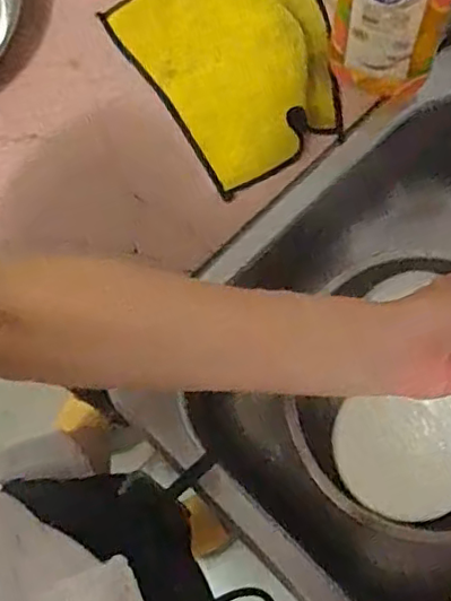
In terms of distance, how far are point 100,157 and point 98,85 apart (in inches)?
2.44

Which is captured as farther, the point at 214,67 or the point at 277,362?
the point at 214,67

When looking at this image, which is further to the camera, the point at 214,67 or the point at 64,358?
the point at 214,67

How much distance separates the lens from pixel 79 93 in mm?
545

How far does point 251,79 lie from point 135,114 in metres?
0.10

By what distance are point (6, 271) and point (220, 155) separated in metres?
0.24

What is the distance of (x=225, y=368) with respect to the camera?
1.094 ft

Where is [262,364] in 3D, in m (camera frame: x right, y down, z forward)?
(0.020, 0.032, 0.330)

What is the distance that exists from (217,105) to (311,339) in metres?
0.28

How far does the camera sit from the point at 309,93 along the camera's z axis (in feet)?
1.72

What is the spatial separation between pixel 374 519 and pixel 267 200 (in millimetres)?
262

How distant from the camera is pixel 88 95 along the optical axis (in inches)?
21.43

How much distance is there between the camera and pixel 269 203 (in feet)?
1.67

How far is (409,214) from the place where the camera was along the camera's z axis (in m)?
0.62

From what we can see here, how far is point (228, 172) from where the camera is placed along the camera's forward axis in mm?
517

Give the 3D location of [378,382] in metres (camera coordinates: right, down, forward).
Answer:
(0.079, 0.042, 0.330)

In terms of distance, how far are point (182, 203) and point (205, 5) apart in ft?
0.57

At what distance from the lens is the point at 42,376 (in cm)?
33.7

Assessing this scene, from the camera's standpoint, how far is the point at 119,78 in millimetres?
547

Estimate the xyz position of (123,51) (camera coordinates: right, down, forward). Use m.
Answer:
(-0.081, -0.205, 0.555)
